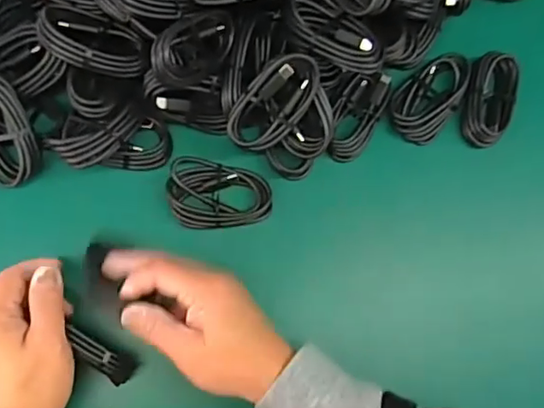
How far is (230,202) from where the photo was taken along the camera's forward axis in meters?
0.425

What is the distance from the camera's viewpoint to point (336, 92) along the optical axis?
0.445 meters

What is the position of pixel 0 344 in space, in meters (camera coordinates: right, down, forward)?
(-0.165, 0.085, 0.319)

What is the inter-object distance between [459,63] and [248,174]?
7.66 inches

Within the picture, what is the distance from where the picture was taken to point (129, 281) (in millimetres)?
348

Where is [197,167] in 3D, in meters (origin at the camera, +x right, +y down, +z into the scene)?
(-0.057, -0.026, 0.417)

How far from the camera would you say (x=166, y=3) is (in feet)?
1.220

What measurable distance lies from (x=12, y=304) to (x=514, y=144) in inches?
27.35

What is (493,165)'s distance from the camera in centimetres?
81.9

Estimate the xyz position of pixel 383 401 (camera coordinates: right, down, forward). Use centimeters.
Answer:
(7.0, 12.6, 33.7)

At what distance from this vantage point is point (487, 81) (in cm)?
46.9

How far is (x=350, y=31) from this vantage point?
0.412 m

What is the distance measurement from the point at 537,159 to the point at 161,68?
1.944 ft

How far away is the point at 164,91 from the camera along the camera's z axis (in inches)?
15.97

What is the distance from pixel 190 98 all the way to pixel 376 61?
0.452 feet

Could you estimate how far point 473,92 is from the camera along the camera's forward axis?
0.458 meters
